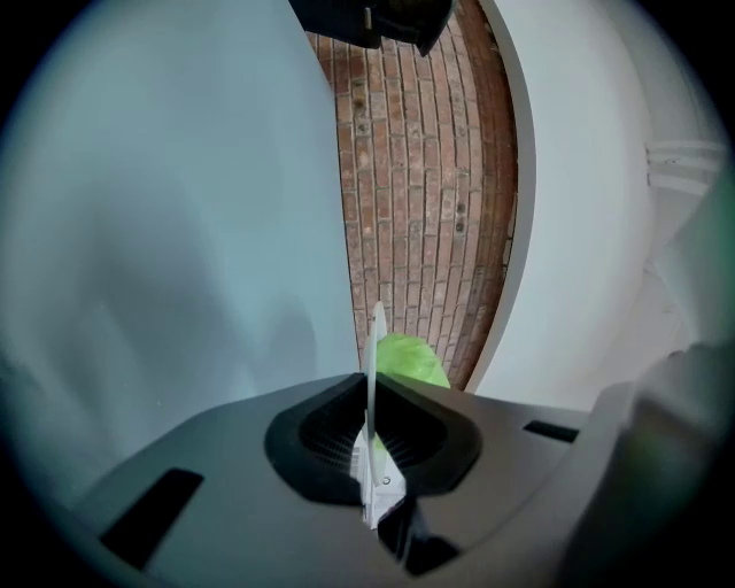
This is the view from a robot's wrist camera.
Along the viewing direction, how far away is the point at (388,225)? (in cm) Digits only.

59.1

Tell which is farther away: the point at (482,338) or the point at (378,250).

point at (482,338)

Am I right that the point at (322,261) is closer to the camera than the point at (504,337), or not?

Yes

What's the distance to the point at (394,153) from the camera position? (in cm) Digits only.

48.4

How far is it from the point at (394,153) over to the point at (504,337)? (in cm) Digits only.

85.1

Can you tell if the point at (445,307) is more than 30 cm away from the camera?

Yes

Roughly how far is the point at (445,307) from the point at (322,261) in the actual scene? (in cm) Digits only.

58.1

